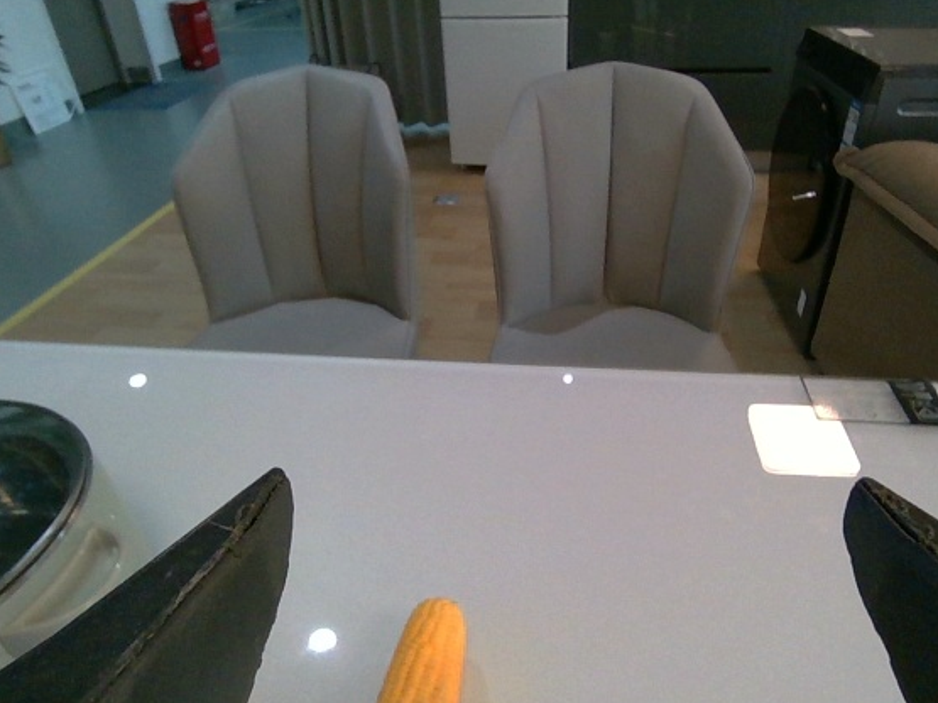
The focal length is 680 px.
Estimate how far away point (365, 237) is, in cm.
133.7
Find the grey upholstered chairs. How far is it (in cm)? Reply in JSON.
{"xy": [301, 188], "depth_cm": 131.4}
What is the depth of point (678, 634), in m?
0.477
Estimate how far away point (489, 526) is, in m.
0.568
